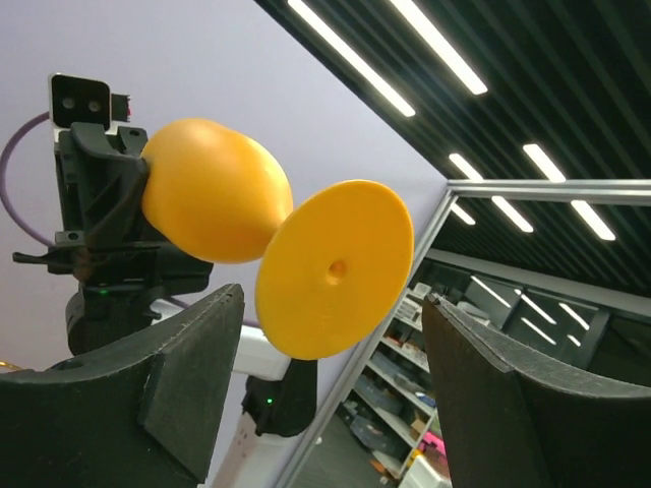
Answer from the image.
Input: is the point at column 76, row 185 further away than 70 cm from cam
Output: Nope
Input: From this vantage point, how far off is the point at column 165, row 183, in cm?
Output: That's 22.0 cm.
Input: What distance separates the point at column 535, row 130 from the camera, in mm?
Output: About 2483 mm.
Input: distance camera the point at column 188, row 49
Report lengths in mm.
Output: It's roughly 703 mm from the lens.
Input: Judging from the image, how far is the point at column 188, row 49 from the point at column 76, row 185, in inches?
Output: roughly 20.6 in
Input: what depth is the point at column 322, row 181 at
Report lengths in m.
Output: 0.855 m.
